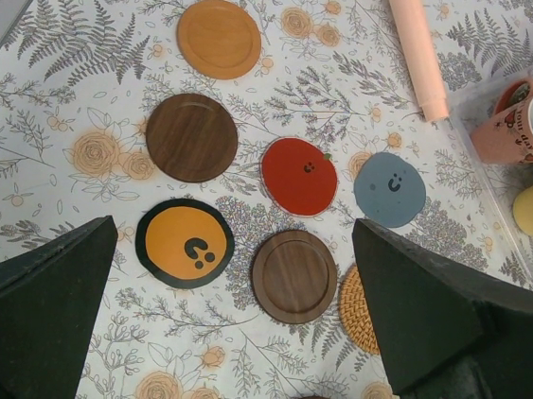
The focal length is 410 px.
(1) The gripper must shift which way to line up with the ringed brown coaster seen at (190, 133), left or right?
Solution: left
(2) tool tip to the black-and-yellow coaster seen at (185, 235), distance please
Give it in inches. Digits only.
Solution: 9.3
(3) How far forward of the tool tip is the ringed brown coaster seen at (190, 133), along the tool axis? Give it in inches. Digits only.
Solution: 8.1
